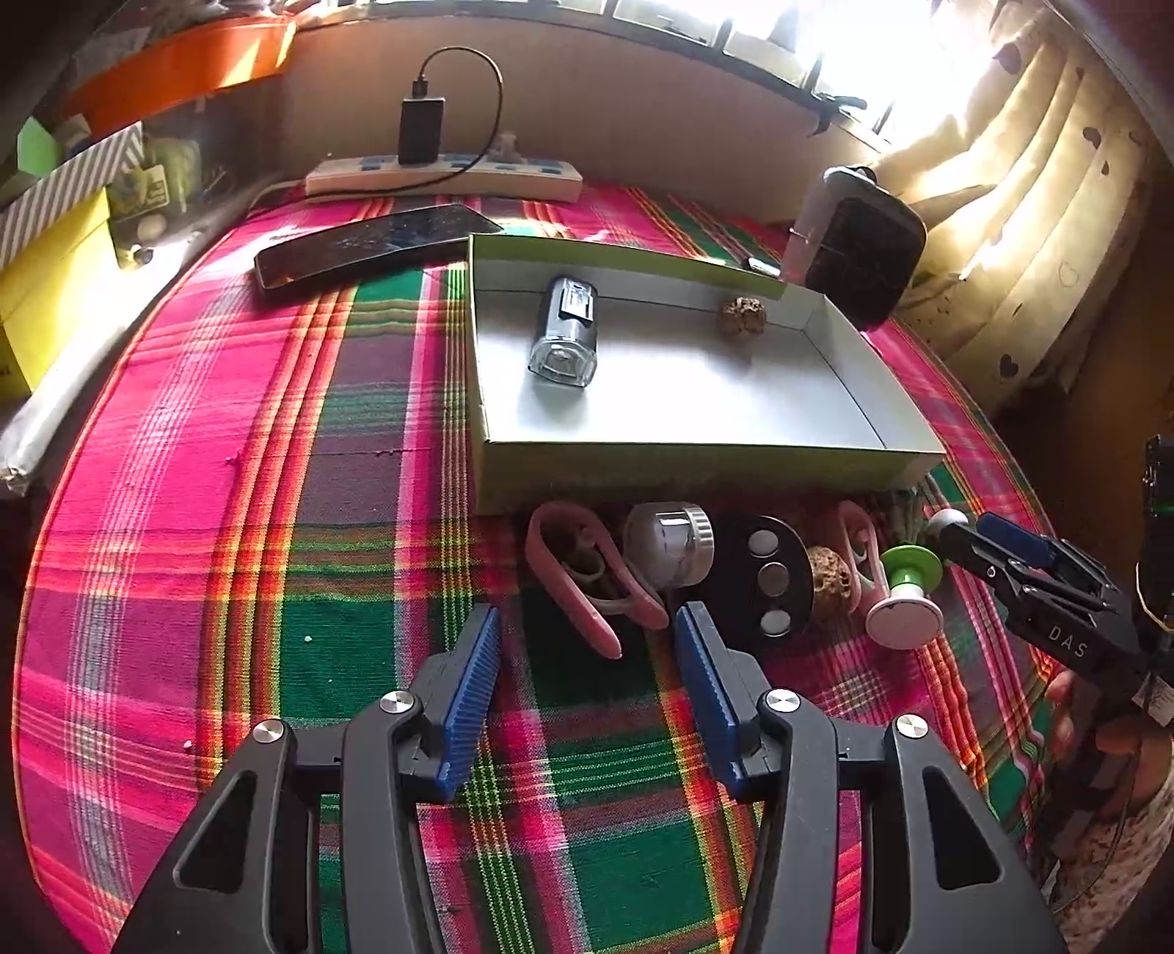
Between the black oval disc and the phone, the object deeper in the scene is the phone.
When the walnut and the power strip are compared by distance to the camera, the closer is the walnut.
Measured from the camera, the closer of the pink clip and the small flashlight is the pink clip.
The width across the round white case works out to 3 centimetres.
